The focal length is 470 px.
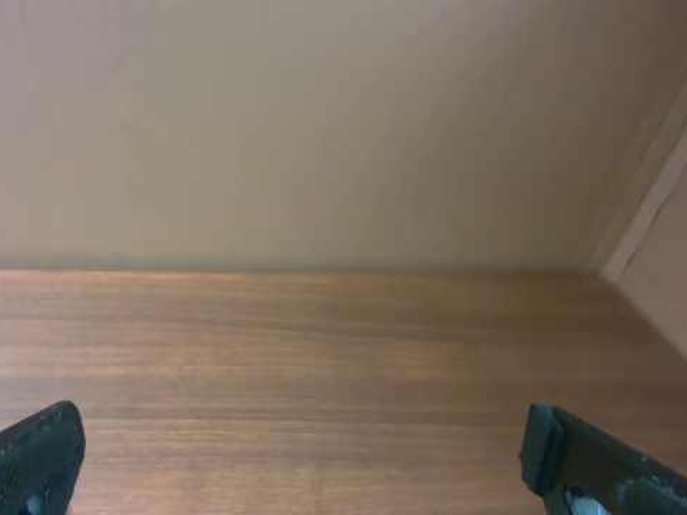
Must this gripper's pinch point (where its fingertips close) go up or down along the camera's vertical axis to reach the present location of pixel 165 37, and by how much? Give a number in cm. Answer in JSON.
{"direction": "up", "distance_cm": 26.3}

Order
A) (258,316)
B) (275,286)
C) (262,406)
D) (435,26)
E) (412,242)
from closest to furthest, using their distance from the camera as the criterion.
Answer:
1. (262,406)
2. (435,26)
3. (258,316)
4. (275,286)
5. (412,242)

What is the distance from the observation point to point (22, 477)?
0.071m

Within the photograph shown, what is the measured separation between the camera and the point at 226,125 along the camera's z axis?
529 millimetres

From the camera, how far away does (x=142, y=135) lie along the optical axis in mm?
519

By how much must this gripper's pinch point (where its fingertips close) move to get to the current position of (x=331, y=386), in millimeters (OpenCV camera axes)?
(-7, 104, 402)

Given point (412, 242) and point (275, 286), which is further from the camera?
point (412, 242)

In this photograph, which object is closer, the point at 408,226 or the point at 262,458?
the point at 262,458

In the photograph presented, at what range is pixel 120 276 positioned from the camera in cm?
59.3

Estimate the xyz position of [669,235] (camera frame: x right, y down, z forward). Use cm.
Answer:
(43.7, -3.0, 65.3)

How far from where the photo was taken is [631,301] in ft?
2.293

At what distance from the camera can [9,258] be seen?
1.909 feet

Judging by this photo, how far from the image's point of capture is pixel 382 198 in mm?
620

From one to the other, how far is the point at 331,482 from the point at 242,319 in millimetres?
224

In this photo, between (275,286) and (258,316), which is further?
(275,286)

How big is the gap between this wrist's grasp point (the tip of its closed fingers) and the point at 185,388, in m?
0.417

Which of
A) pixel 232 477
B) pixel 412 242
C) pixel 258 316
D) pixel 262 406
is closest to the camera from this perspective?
pixel 232 477

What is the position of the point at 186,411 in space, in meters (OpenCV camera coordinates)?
(-0.155, 0.151, 0.446)

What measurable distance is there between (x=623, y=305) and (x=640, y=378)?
0.149 meters

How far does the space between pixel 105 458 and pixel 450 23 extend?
1.807ft

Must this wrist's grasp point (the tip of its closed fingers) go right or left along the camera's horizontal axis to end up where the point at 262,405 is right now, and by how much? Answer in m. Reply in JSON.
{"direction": "left", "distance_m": 0.075}

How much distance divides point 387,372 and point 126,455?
27.6 cm

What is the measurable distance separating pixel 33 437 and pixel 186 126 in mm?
501

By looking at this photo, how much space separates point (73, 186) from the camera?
54.0 cm

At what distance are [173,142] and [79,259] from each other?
220 millimetres

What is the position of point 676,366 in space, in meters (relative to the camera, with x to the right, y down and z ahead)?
(0.407, 0.134, 0.596)

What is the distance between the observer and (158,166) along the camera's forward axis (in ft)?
1.785
